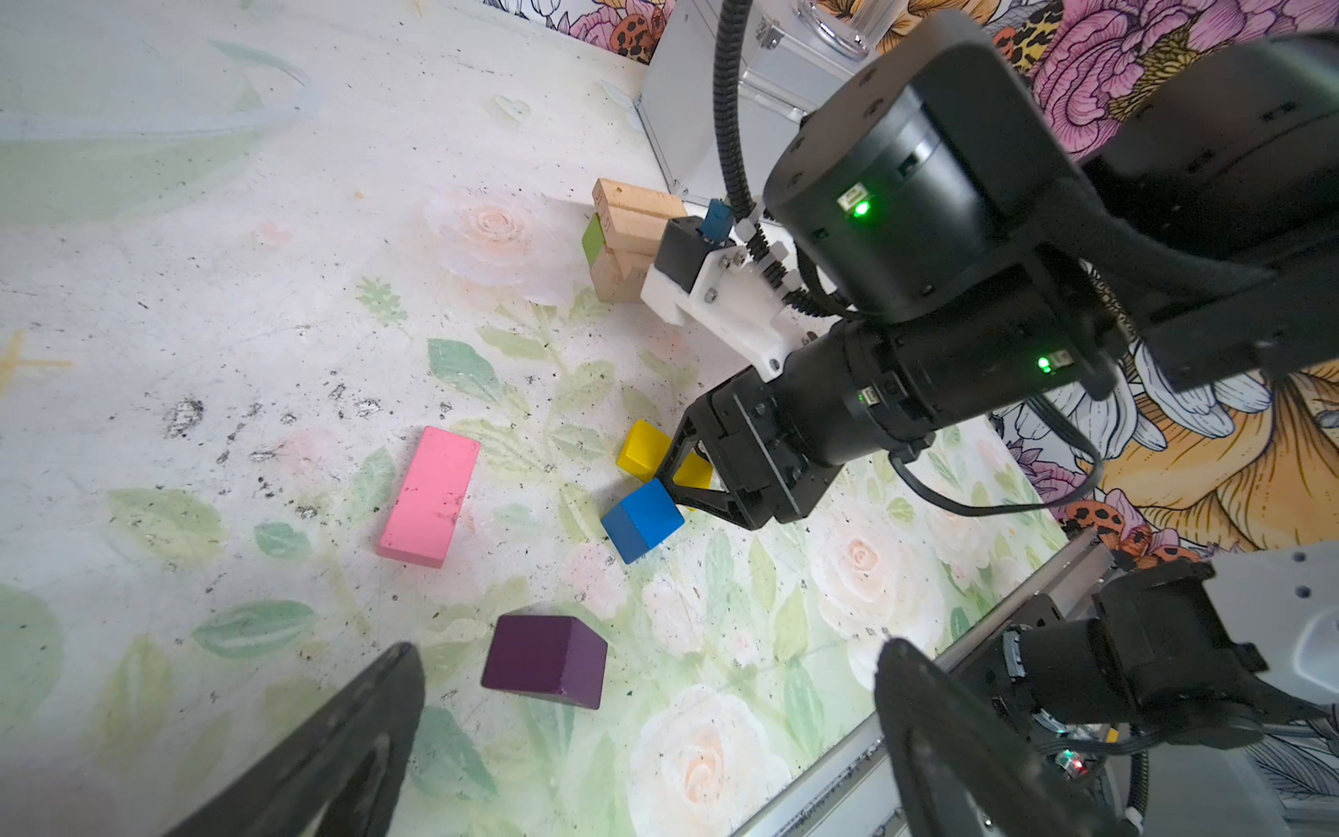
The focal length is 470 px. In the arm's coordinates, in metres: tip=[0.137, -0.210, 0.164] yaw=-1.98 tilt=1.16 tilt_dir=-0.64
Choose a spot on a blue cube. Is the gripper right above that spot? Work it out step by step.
Blue cube: at (640, 518)
Spot straight below the gripper: (483, 729)
Error right in the picture ≈ 0.059 m
Error up in the picture ≈ 0.090 m
Picture right, in the arm's axes = (cos(yaw), sin(yaw)) = (cos(-1.98), sin(-1.98)) = (-0.398, -0.917)
Picture up, in the arm's axes = (-sin(yaw), cos(yaw)) = (0.917, -0.398)
Move = error right * picture right + error up * picture up = 0.059 * (-0.398, -0.917) + 0.090 * (0.917, -0.398) = (0.059, -0.090) m
Target = tip + move = (0.137, -0.210) + (0.059, -0.090) = (0.196, -0.300) m
Length of the move = sqrt(0.059^2 + (-0.090)^2) = 0.108 m
Lined up (within 0.02 m)? 0.108 >= 0.02, so no
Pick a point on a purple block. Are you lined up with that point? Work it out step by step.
Purple block: at (542, 666)
Spot straight below the gripper: (483, 729)
Error right in the picture ≈ 0.016 m
Error up in the picture ≈ 0.020 m
Picture right, in the arm's axes = (cos(yaw), sin(yaw)) = (cos(-1.98), sin(-1.98)) = (-0.398, -0.917)
Picture up, in the arm's axes = (-sin(yaw), cos(yaw)) = (0.917, -0.398)
Move = error right * picture right + error up * picture up = 0.016 * (-0.398, -0.917) + 0.020 * (0.917, -0.398) = (0.012, -0.023) m
Target = tip + move = (0.137, -0.210) + (0.012, -0.023) = (0.149, -0.233) m
Length of the move = sqrt(0.012^2 + (-0.023)^2) = 0.026 m
Lined up (within 0.02 m)? 0.026 >= 0.02, so no
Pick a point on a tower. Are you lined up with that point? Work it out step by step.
Tower: at (630, 233)
Spot straight below the gripper: (483, 729)
Error right in the picture ≈ 0.031 m
Error up in the picture ≈ 0.270 m
Picture right, in the arm's axes = (cos(yaw), sin(yaw)) = (cos(-1.98), sin(-1.98)) = (-0.398, -0.917)
Picture up, in the arm's axes = (-sin(yaw), cos(yaw)) = (0.917, -0.398)
Move = error right * picture right + error up * picture up = 0.031 * (-0.398, -0.917) + 0.270 * (0.917, -0.398) = (0.235, -0.136) m
Target = tip + move = (0.137, -0.210) + (0.235, -0.136) = (0.372, -0.346) m
Length of the move = sqrt(0.235^2 + (-0.136)^2) = 0.272 m
Lined up (within 0.02 m)? 0.272 >= 0.02, so no
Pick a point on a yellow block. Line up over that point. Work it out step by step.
Yellow block: at (643, 449)
Spot straight below the gripper: (483, 729)
Error right in the picture ≈ 0.067 m
Error up in the picture ≈ 0.140 m
Picture right, in the arm's axes = (cos(yaw), sin(yaw)) = (cos(-1.98), sin(-1.98)) = (-0.398, -0.917)
Picture up, in the arm's axes = (-sin(yaw), cos(yaw)) = (0.917, -0.398)
Move = error right * picture right + error up * picture up = 0.067 * (-0.398, -0.917) + 0.140 * (0.917, -0.398) = (0.102, -0.117) m
Target = tip + move = (0.137, -0.210) + (0.102, -0.117) = (0.239, -0.327) m
Length of the move = sqrt(0.102^2 + (-0.117)^2) = 0.155 m
Already lined up (within 0.02 m)? 0.155 >= 0.02, so no
